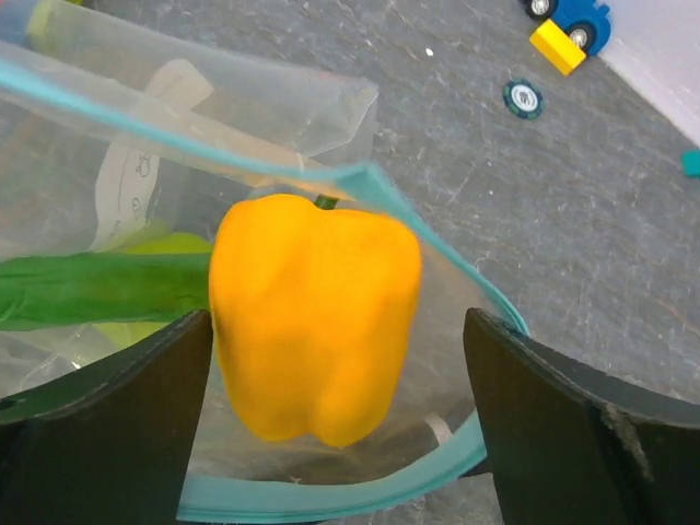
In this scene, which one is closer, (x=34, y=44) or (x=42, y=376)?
(x=42, y=376)

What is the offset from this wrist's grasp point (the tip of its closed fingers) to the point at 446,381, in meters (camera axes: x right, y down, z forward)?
(0.070, 0.064, 0.174)

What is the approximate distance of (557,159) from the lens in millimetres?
413

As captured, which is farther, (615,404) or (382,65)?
(382,65)

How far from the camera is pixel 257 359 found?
0.136 metres

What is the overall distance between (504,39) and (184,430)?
0.446m

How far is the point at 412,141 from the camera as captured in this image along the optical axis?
1.232 ft

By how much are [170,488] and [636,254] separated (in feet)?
1.363

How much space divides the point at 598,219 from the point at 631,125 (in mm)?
119

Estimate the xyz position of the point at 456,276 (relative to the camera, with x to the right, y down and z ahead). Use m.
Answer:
(0.079, 0.010, 0.349)

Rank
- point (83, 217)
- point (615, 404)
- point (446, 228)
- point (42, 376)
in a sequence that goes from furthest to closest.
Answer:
1. point (446, 228)
2. point (83, 217)
3. point (42, 376)
4. point (615, 404)

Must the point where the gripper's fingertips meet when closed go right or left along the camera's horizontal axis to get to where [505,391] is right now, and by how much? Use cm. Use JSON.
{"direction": "right", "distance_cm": 4.1}

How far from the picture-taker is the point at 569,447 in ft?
0.269

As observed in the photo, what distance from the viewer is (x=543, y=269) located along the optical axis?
1.224ft

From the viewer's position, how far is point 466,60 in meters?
0.418

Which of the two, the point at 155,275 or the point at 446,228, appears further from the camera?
the point at 446,228

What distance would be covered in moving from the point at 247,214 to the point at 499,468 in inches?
3.88

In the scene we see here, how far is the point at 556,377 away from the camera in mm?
89

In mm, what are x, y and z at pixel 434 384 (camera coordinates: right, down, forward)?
(57, 83, 320)

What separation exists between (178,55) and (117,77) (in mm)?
47

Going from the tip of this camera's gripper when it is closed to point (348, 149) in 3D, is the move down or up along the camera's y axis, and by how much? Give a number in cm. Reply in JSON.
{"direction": "up", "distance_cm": 10.3}

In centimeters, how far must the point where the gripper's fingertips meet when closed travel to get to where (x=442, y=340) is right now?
19.8

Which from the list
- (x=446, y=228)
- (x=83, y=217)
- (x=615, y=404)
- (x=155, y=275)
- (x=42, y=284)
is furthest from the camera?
(x=446, y=228)

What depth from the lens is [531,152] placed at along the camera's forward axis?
0.406m

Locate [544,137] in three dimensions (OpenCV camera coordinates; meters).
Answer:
(0.170, -0.110, 0.416)

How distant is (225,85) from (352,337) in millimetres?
272

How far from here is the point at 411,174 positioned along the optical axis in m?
0.366
